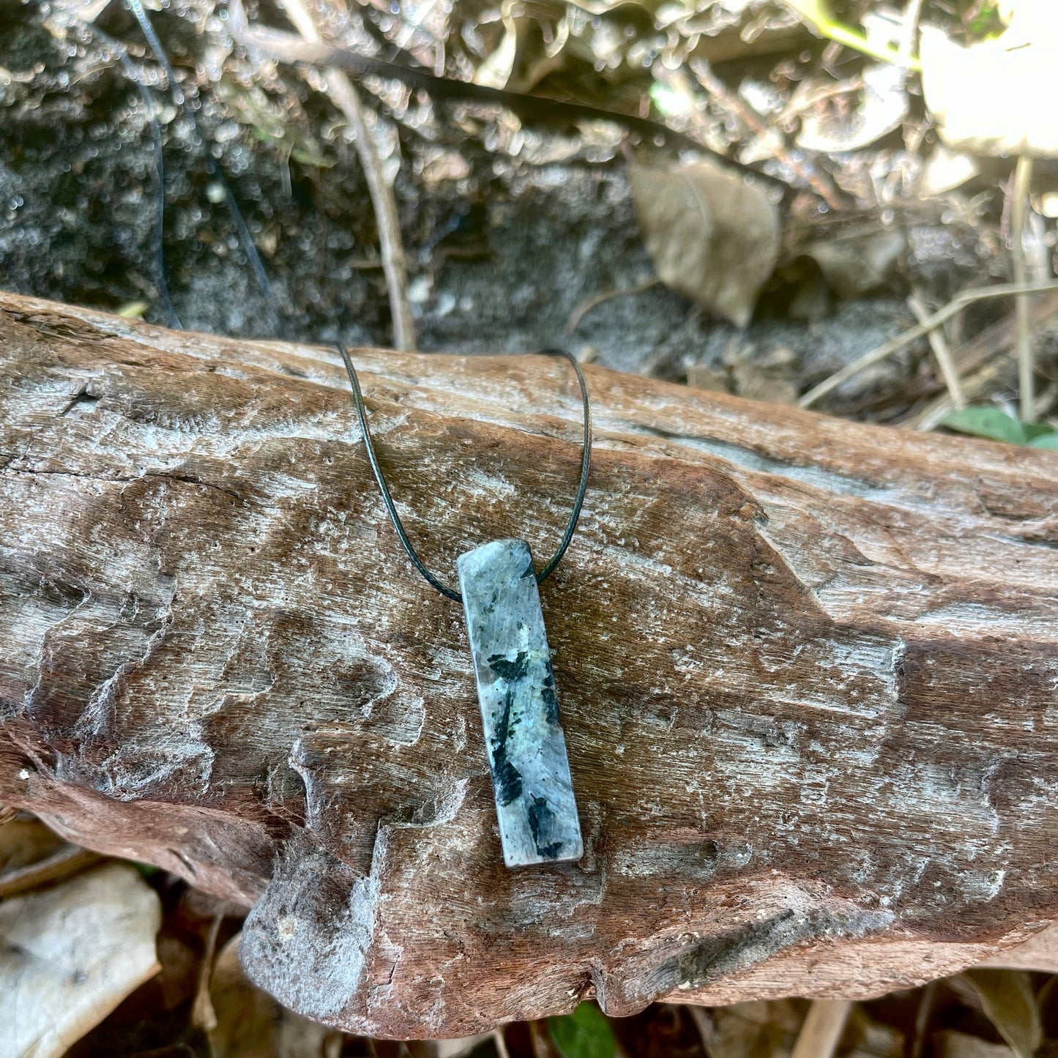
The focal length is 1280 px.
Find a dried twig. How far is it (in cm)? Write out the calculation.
Location: (1019, 280)
Endpoints: (1019, 157), (1025, 421)
Size in pixels = √((1025 - 1019)² + (421 - 157)²) = 264 px
Physical size ≈ 5.4 cm
Depth = focal length · physical size / size in pixels = 1280 · 5.4 / 264 = 26.2 cm
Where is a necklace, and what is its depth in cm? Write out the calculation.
Location: (511, 668)
Endpoints: (342, 346), (549, 862)
Size in pixels = √((549 - 342)² + (862 - 346)²) = 556 px
Physical size ≈ 7.4 cm
Depth = focal length · physical size / size in pixels = 1280 · 7.4 / 556 = 17.0 cm
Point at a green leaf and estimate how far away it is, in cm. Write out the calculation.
Location: (986, 425)
Endpoints: (945, 416), (1024, 432)
Size in pixels = √((1024 - 945)² + (432 - 416)²) = 81 px
Physical size ≈ 1.5 cm
Depth = focal length · physical size / size in pixels = 1280 · 1.5 / 81 = 23.7 cm
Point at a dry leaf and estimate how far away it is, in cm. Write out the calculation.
Location: (708, 234)
Endpoints: (640, 166), (755, 302)
Size in pixels = √((755 - 640)² + (302 - 166)²) = 178 px
Physical size ≈ 3.7 cm
Depth = focal length · physical size / size in pixels = 1280 · 3.7 / 178 = 26.6 cm
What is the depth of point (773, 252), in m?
0.27
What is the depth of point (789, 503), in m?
0.19
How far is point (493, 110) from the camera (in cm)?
26.3
